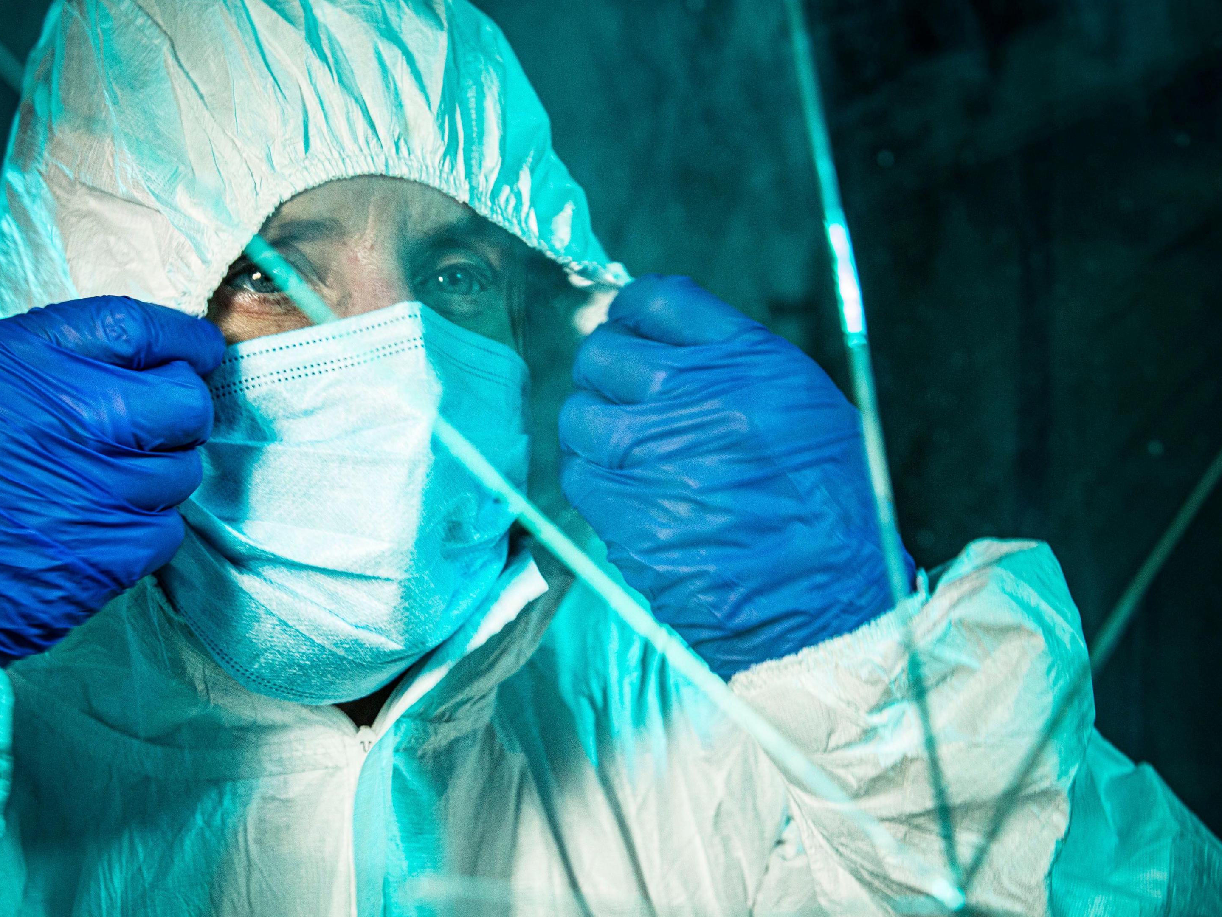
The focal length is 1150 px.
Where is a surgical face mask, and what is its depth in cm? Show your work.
Pixel: (346, 501)
Edges: (249, 687), (444, 319)
Apparent size = √((444 - 249)² + (687 - 319)²) = 416 px
True size ≈ 12.8 cm
Depth = focal length × true size / apparent size = 1150 × 12.8 / 416 = 35.4 cm
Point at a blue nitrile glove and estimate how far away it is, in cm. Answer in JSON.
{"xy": [33, 461], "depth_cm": 29.0}
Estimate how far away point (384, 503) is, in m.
0.349
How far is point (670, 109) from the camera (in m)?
0.504
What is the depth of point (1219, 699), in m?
0.509
